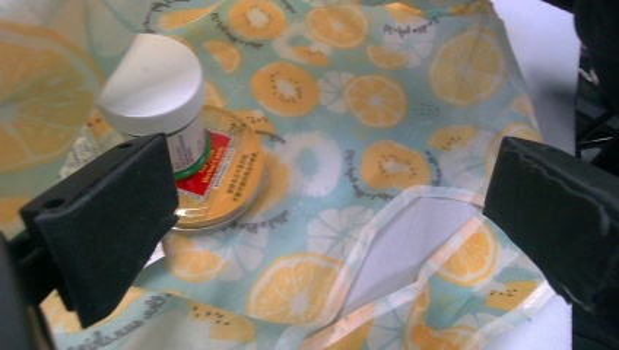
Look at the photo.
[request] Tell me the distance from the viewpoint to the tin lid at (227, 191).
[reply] 158 mm
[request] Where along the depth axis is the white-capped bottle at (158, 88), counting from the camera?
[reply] 115 mm
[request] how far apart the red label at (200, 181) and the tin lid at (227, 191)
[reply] 14 mm
